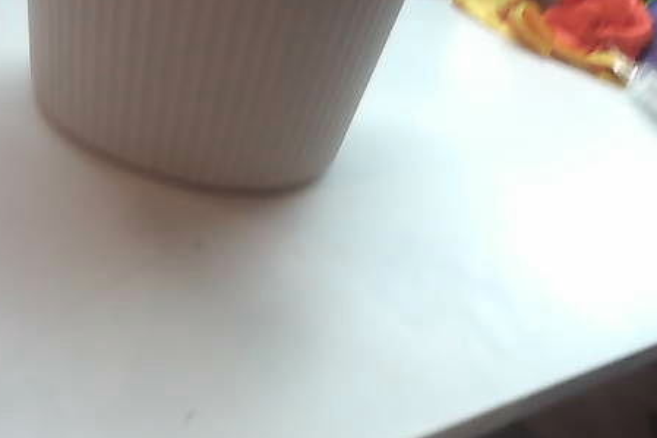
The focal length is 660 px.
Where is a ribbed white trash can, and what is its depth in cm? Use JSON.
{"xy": [208, 62], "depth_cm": 32.0}
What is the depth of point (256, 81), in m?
0.332
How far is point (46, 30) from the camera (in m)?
0.339
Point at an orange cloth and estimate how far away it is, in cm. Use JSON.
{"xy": [602, 15], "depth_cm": 87.4}
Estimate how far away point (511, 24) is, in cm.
85.2
